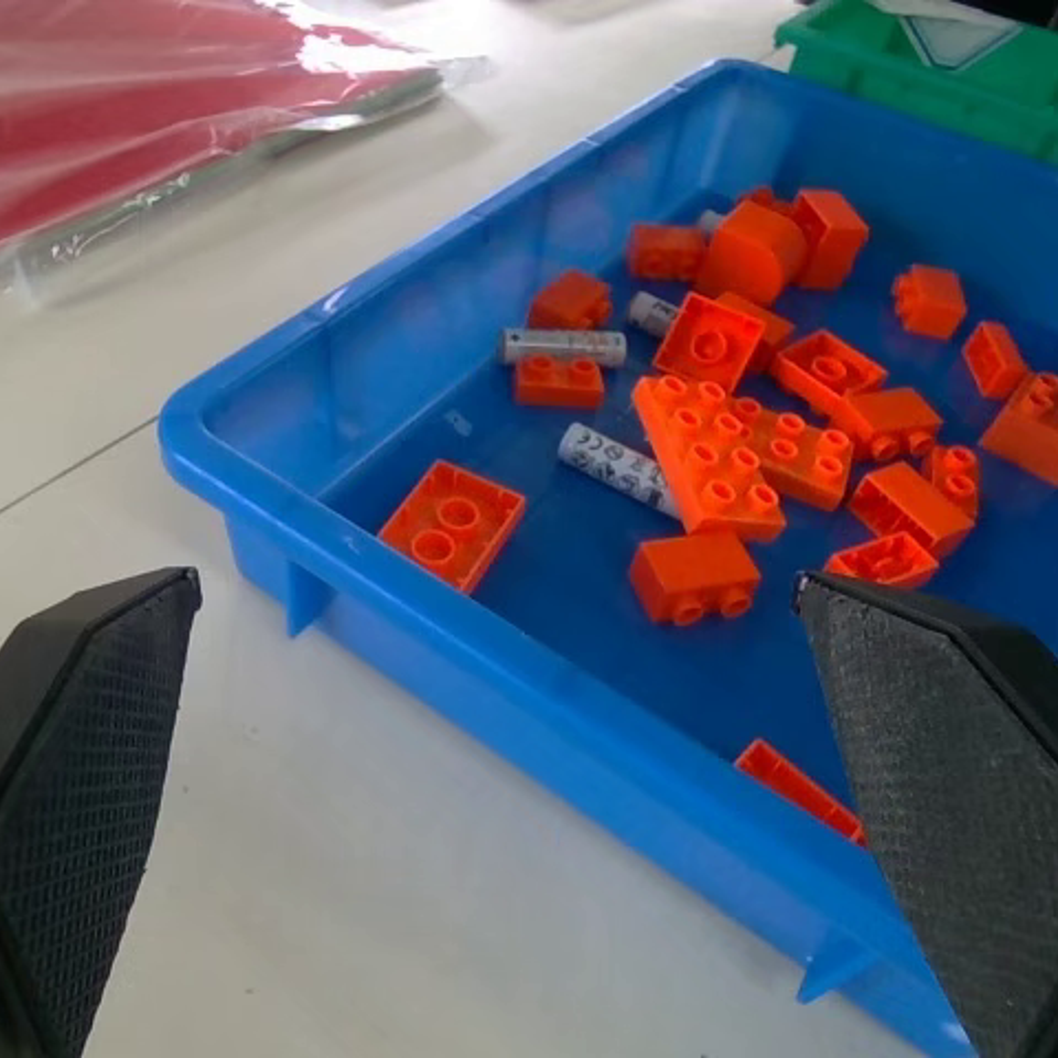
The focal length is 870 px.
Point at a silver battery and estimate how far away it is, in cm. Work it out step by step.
Pixel: (602, 347)
Endpoints: (501, 346), (627, 349)
Size in the image = √((627 - 501)² + (349 - 346)²) = 126 px
True size ≈ 4.5 cm
Distance from the camera = focal length × true size / size in the image = 870 × 4.5 / 126 = 31.1 cm
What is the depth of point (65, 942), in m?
0.07
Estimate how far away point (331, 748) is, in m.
0.21
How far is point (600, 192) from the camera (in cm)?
33.0
